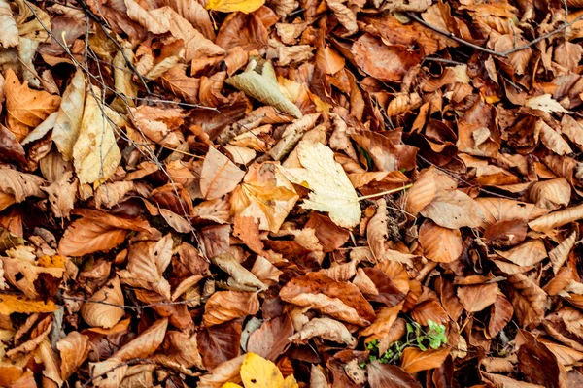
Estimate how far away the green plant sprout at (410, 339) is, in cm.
111.7
